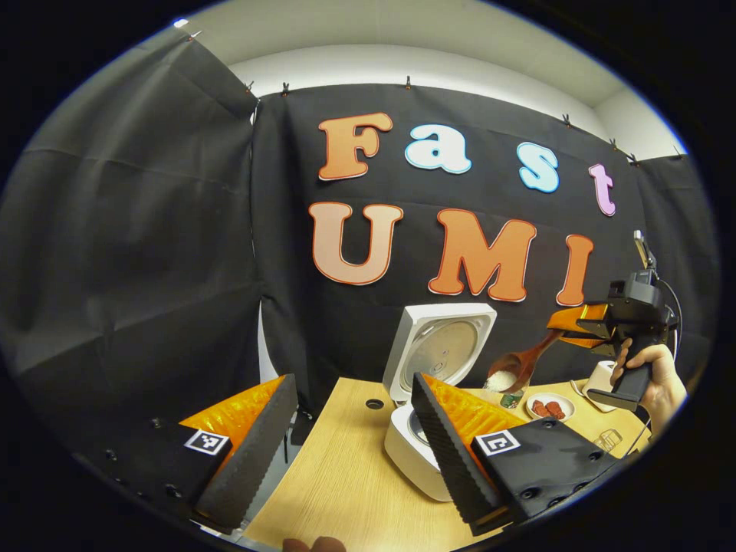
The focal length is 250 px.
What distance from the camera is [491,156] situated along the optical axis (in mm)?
702

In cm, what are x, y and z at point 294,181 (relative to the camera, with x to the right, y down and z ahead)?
(-27.7, -41.7, 85.0)

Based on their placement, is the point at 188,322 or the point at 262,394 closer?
the point at 262,394

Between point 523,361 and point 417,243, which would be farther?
point 417,243

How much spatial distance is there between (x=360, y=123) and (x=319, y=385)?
1255 mm

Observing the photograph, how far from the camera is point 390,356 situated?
1.392 ft

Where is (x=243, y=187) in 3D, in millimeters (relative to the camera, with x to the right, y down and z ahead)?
(-472, -391, 796)

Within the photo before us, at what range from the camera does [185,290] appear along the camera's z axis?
51.6 centimetres

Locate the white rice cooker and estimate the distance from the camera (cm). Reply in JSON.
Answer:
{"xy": [409, 454], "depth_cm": 33.2}

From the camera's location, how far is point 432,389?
0.401ft

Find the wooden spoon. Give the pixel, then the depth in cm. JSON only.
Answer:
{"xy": [525, 362], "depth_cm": 30.1}

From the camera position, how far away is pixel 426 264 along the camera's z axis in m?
0.787

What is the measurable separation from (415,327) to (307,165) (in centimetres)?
77.0

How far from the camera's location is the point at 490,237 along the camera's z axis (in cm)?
73.8

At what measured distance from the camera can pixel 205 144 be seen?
541 millimetres

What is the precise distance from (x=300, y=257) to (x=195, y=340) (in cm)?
51.9

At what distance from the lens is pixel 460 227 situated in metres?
0.746

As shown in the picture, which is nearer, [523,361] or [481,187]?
[523,361]

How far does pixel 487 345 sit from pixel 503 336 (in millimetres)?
70
